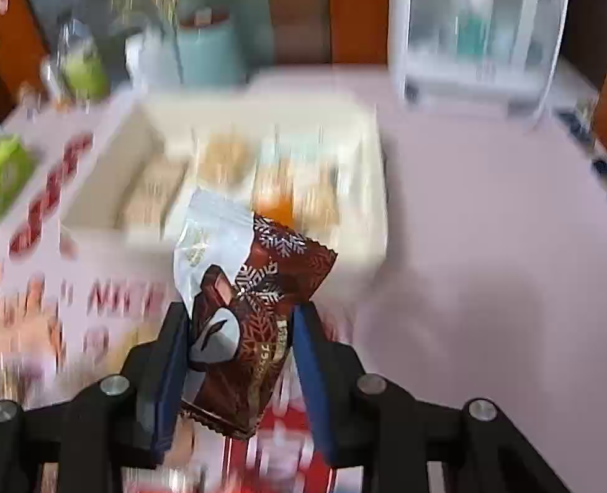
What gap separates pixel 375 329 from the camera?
351mm

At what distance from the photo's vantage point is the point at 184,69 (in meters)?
0.566

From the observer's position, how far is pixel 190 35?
50.7cm

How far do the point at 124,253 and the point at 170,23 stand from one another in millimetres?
508

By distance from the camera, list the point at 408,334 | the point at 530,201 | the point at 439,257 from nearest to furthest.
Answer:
the point at 408,334 → the point at 439,257 → the point at 530,201

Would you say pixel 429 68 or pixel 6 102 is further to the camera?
pixel 6 102

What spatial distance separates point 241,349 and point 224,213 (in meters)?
0.043

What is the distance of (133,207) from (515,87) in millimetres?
551

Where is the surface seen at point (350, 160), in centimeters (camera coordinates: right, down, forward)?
(6.3, -10.9, 47.7)

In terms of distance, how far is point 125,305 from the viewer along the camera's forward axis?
0.367 metres

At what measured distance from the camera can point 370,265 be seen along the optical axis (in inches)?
11.77

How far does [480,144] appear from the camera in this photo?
508 millimetres

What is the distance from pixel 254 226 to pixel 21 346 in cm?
38.0

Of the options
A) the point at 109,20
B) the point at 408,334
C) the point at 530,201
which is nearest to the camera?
the point at 408,334

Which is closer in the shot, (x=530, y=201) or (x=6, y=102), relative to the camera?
(x=530, y=201)

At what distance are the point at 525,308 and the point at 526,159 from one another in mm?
252

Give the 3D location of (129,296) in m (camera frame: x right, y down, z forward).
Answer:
(-0.184, 0.056, 0.373)

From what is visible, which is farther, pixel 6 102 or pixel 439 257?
pixel 6 102

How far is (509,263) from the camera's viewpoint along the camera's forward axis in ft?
1.270

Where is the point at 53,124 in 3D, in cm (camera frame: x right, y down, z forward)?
(-48.0, -23.3, 59.2)

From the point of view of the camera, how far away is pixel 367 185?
1.335ft

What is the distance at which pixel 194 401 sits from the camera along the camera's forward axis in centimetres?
10.3

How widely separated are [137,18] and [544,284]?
0.791 metres
